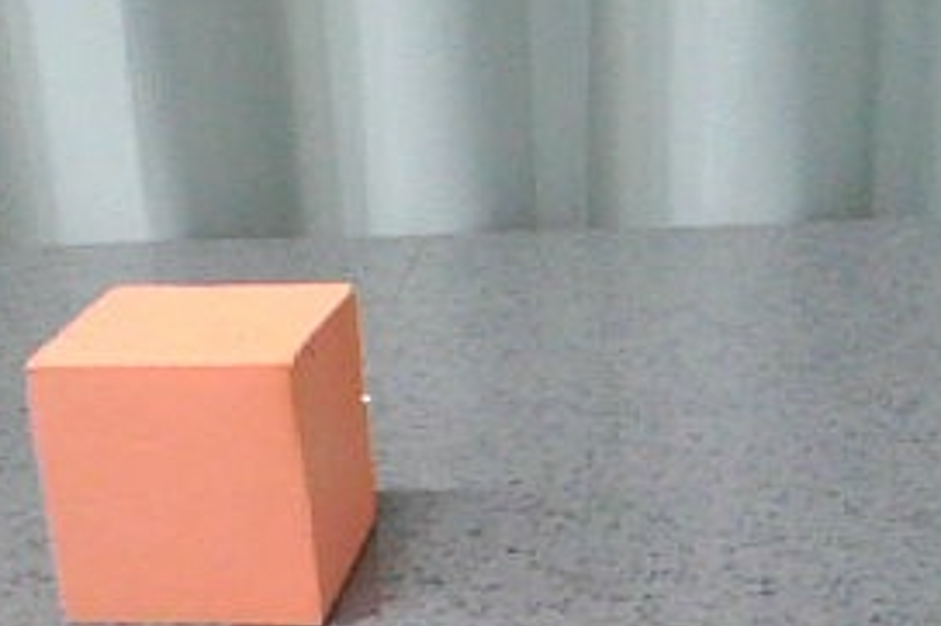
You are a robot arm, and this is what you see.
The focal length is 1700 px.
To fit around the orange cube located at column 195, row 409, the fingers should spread 7.9 centimeters.
